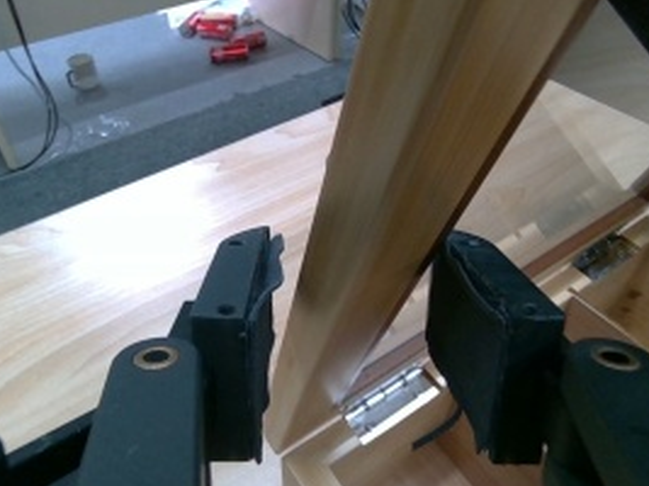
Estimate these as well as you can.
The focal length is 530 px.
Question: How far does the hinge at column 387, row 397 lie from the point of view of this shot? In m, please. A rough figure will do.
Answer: 0.20 m

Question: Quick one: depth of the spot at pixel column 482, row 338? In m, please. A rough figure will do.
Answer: 0.08 m

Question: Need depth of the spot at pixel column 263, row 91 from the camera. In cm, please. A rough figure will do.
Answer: 184 cm

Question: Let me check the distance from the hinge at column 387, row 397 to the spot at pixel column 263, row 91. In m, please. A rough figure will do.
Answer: 1.75 m

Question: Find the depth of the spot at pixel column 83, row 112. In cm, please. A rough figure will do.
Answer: 171 cm

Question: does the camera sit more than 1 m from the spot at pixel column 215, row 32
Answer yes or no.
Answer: Yes

